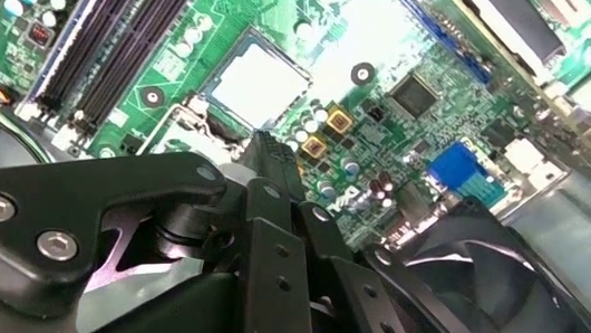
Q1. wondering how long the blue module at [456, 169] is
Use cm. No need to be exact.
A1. About 4cm

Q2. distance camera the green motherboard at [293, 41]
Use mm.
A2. About 211mm

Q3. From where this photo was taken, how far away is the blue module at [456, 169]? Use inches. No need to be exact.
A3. About 9in

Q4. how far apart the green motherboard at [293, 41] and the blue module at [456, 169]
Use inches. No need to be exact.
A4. About 4in

